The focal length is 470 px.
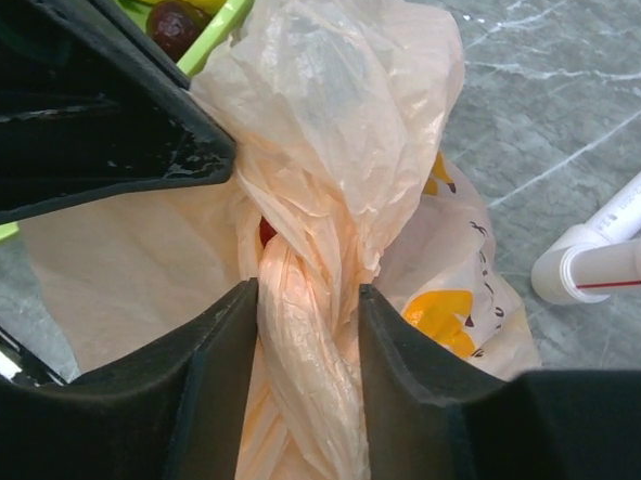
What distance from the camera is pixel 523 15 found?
336 millimetres

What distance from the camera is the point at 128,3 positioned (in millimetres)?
315

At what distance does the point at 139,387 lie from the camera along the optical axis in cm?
6.4

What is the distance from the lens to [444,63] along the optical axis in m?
0.135

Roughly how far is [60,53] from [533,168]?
30.1 cm

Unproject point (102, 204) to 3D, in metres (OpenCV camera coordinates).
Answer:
(-0.064, -0.011, 0.138)

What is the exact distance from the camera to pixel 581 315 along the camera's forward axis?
30.1 centimetres

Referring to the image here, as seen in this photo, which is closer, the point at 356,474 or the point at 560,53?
the point at 356,474

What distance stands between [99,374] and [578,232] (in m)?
0.285

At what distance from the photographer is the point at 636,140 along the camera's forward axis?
32.1 centimetres

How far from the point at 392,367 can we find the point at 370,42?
0.090 meters

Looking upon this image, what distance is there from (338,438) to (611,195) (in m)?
0.281

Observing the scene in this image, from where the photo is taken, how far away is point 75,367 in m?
0.294

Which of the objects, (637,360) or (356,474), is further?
(637,360)

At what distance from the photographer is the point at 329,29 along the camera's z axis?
4.61 inches

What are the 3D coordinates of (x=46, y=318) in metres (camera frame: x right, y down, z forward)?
(-0.175, 0.050, 0.299)

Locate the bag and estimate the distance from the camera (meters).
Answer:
(344, 106), 0.117 meters

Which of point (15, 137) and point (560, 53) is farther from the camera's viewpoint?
point (560, 53)
